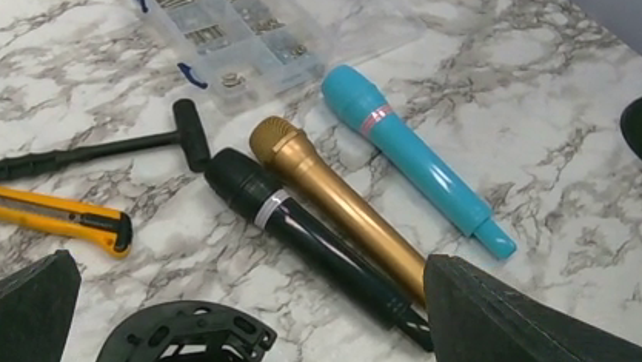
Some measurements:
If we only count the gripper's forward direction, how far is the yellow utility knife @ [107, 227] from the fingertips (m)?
0.208

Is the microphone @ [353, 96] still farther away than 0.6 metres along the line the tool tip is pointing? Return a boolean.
False

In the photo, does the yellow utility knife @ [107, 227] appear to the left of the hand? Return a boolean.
True

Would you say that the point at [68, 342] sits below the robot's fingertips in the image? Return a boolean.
True

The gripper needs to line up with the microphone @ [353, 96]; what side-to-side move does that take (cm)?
right by 7.6

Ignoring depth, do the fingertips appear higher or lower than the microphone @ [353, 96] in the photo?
Lower

